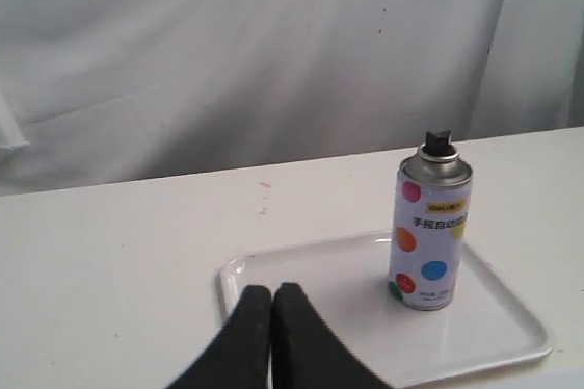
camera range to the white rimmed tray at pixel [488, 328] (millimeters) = 454
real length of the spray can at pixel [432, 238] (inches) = 6.5
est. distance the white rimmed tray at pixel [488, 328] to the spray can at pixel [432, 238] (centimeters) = 9.9
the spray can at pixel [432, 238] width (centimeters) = 6.1
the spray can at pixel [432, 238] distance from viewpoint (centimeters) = 43.5
